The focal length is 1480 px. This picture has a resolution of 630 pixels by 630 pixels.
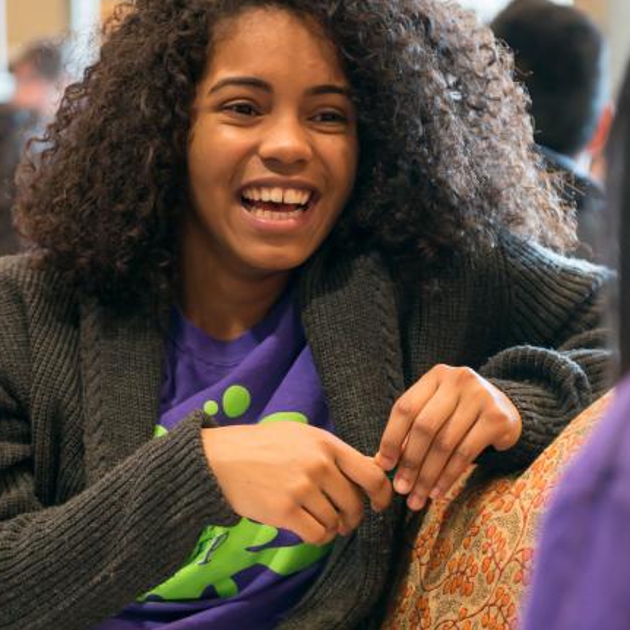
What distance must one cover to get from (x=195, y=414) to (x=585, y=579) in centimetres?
78

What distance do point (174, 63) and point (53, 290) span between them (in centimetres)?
28

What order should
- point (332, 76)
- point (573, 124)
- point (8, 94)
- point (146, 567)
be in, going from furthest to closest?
point (8, 94) > point (573, 124) > point (332, 76) > point (146, 567)

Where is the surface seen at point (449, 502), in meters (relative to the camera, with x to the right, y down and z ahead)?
(0.14, 0.19, 1.52)

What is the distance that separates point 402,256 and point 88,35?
54 centimetres

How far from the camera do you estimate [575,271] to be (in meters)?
1.65

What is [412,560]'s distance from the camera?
152 centimetres

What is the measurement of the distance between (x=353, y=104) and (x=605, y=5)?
556cm

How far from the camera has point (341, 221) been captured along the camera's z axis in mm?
1646

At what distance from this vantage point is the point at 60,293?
5.22 ft

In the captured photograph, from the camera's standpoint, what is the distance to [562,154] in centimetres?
278

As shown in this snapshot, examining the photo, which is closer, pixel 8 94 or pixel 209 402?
pixel 209 402

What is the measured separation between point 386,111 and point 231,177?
0.60ft

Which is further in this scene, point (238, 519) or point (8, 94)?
point (8, 94)

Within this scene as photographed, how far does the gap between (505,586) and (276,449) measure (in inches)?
10.1

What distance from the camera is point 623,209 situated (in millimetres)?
697

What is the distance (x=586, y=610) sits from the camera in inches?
24.6

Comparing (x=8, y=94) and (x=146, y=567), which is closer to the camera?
(x=146, y=567)

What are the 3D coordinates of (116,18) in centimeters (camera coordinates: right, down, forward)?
(-24, -35, 176)

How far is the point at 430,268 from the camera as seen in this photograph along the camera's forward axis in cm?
162

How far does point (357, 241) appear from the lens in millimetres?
1653

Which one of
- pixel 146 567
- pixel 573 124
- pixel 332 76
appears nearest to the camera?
pixel 146 567

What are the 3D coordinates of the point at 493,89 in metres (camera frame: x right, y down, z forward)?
(0.21, -0.27, 1.76)
